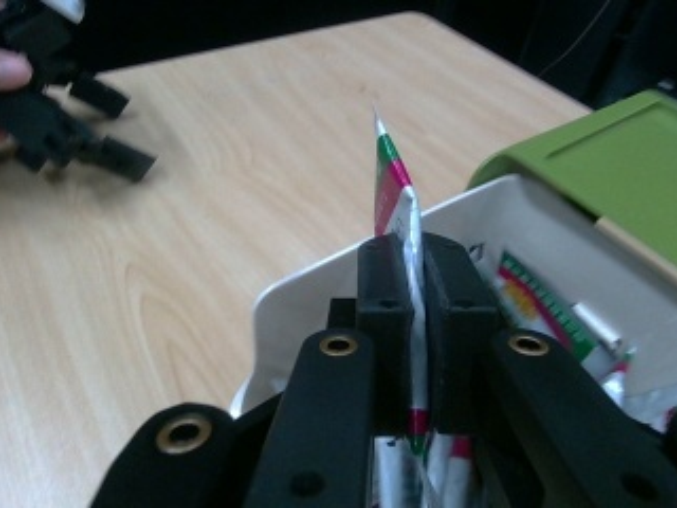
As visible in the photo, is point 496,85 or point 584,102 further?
point 584,102

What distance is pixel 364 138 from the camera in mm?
415

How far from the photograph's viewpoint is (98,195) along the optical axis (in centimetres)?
34.2

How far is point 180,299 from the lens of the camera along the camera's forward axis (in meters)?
0.285

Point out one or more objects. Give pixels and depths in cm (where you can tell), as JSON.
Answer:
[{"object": "white box", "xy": [303, 288], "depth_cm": 16.4}, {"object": "thin sachet", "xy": [394, 195]}]

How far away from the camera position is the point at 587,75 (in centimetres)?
144.0

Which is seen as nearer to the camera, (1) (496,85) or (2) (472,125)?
(2) (472,125)

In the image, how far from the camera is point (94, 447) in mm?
224

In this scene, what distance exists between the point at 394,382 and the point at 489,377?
0.66 inches

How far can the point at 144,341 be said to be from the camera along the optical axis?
0.264 m

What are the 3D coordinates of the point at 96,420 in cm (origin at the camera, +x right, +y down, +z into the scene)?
(-12.0, 8.3, 23.3)

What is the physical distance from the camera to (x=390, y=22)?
59.5 cm

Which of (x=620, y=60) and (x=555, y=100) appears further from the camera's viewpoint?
(x=620, y=60)

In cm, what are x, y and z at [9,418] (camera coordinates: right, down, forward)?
(-16.1, 8.1, 23.2)

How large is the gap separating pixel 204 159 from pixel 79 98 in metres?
0.115

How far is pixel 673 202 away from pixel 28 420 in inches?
12.29

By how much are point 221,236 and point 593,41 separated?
4.819 ft

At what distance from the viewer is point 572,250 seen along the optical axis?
189 millimetres
